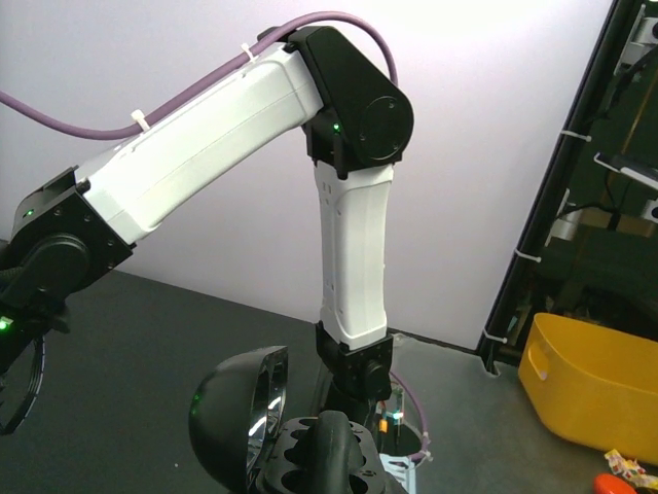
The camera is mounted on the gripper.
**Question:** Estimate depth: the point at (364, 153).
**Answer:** I'd estimate 35.4 cm.

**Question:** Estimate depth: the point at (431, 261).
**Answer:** I'd estimate 79.7 cm.

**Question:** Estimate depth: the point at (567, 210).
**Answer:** I'd estimate 73.4 cm.

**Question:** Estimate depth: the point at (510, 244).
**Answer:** I'd estimate 77.4 cm.

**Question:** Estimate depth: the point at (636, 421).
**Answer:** I'd estimate 60.1 cm.

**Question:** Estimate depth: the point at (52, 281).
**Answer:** I'd estimate 27.4 cm.

